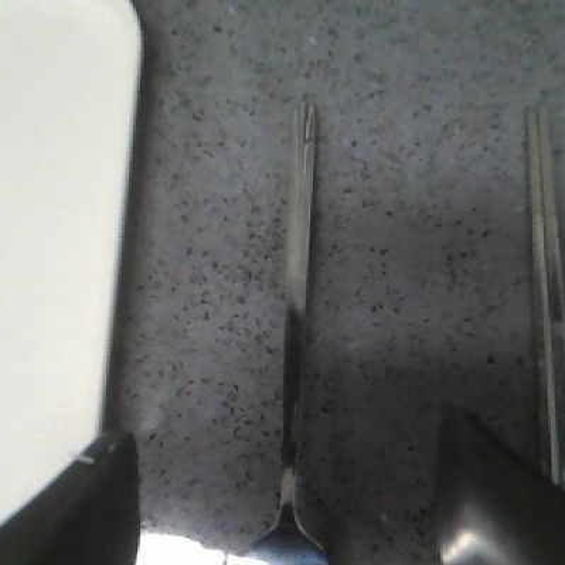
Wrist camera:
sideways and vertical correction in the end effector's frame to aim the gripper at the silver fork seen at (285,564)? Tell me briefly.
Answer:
You'd move 0.002 meters to the left and 0.081 meters down.
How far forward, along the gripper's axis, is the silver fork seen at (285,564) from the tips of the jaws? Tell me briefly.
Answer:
It's 0.071 meters.
